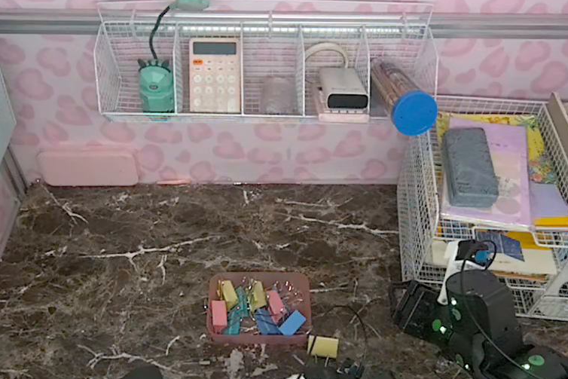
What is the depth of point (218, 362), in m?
0.969
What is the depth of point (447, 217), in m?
0.889
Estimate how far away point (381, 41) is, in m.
0.978
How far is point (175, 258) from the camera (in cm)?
110.9
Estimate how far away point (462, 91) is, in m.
1.094
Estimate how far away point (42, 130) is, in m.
1.164
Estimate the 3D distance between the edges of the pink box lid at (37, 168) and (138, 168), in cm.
22.2
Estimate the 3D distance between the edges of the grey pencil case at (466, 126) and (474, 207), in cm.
16.1
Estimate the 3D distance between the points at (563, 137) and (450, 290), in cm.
49.2
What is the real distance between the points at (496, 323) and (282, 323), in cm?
43.5
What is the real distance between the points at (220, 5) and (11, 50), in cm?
39.4
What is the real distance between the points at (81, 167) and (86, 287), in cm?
28.1
